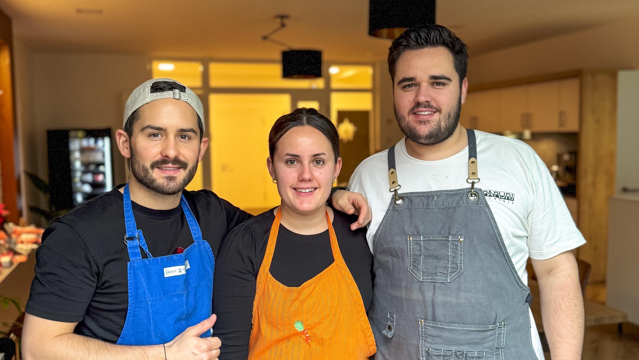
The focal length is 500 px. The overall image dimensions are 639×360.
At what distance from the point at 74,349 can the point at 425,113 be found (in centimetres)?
121

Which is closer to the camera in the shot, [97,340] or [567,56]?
[97,340]

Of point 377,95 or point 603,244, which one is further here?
point 377,95

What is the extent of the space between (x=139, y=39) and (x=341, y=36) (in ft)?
9.22

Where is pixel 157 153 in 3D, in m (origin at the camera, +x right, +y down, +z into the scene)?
(-0.49, -0.08, 1.50)

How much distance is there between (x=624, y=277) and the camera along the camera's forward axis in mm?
4438

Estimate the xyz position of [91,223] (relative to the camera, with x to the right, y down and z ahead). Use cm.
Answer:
(-65, 12, 141)

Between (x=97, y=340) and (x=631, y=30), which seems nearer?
(x=97, y=340)

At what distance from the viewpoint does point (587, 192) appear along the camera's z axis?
5.70m

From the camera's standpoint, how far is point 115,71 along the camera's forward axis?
822 cm

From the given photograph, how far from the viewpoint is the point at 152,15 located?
5.47 m

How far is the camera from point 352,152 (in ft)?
31.4

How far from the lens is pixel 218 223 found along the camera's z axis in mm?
1700

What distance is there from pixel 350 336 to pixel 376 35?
7.40 ft

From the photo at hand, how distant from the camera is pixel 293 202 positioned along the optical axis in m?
1.50

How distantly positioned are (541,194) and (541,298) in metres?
0.34

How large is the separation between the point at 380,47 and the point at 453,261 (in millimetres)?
6697

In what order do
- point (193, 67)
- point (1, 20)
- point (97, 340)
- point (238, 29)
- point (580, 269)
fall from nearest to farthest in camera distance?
point (97, 340) → point (580, 269) → point (1, 20) → point (238, 29) → point (193, 67)

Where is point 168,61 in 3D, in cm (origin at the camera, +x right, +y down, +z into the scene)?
(-262, -204, 856)

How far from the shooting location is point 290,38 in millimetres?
6859

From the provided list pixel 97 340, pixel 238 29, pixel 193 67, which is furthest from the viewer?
pixel 193 67

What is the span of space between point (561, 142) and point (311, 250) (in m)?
6.06

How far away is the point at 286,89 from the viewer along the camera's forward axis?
30.6ft
